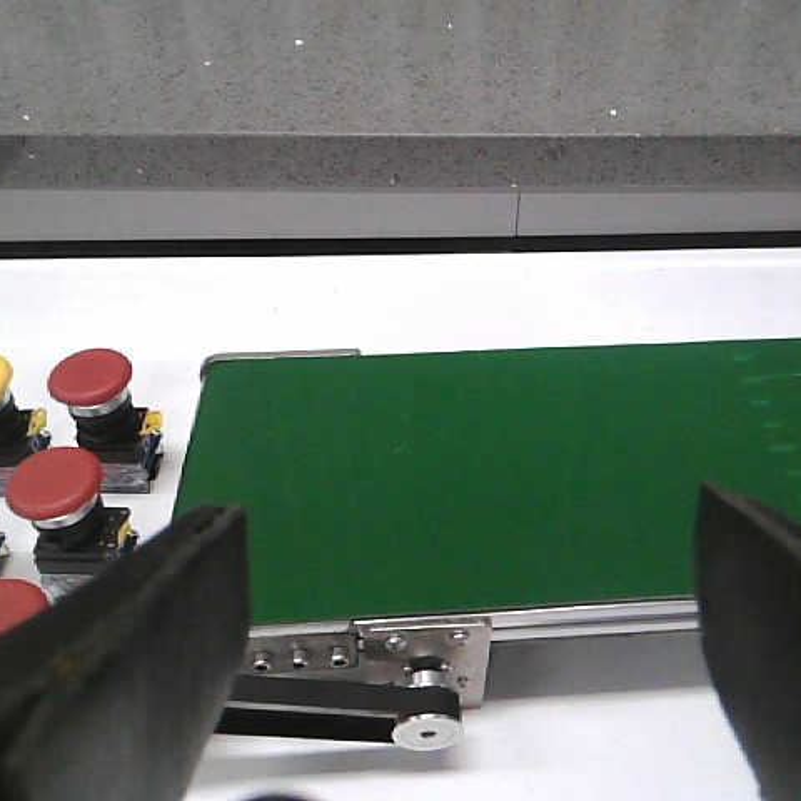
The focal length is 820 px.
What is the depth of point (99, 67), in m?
0.604
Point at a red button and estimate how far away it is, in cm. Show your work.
Position in the image: (90, 376)
Edges: (49, 377), (130, 377)
Size in the image = 130 - 49 = 81 px
Real size ≈ 3.7 cm
Distance from the camera = focal length × real size / size in the image = 820 × 3.7 / 81 = 37.5 cm
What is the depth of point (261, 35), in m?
0.656
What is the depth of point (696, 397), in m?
0.401
